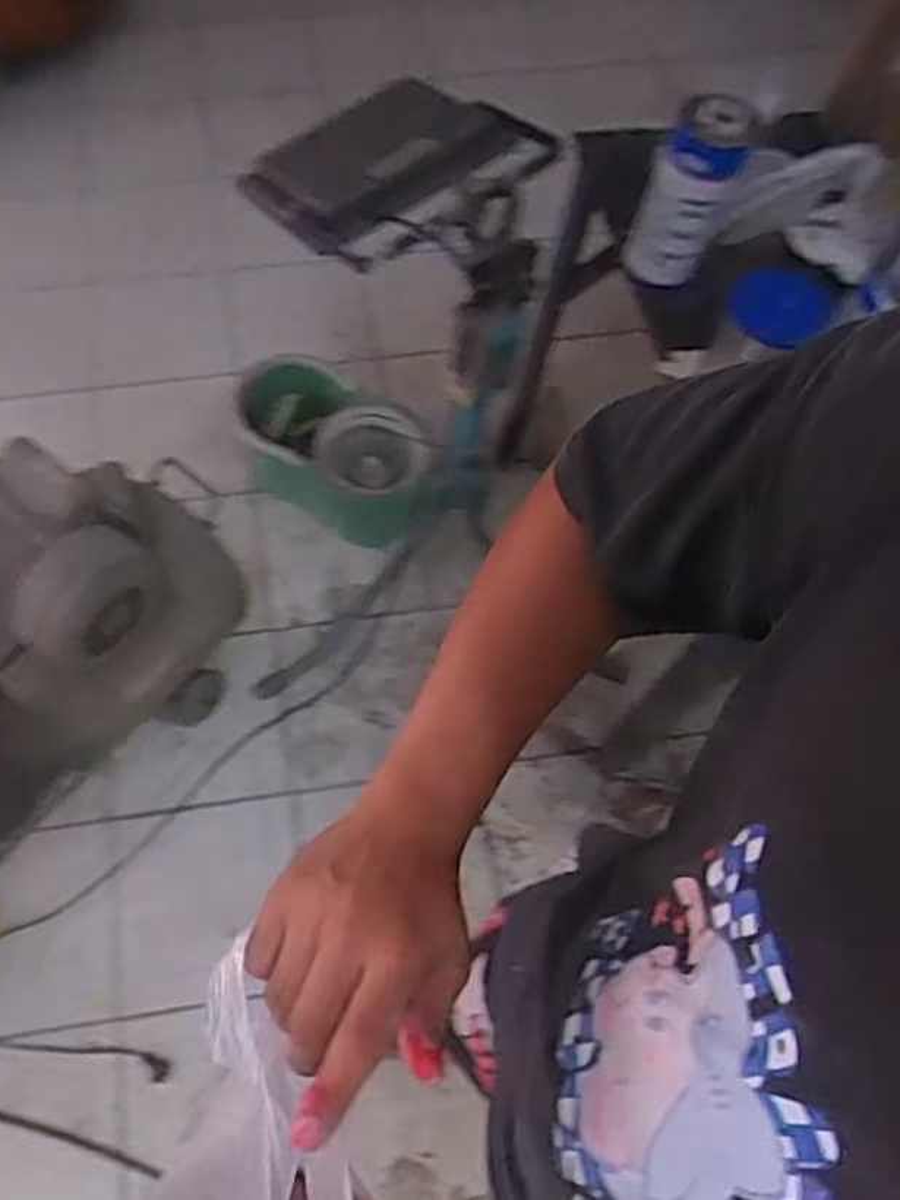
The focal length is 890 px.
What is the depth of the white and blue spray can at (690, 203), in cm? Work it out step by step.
Opposite edges: (728, 95), (644, 287)
Actual span ≈ 23.3 cm
Span in pixels = √((728 − 644)² + (287 − 95)²) = 210 px
Depth = focal length × actual span ÷ span in pixels = 890 × 23.3 ÷ 210 = 98.7 cm
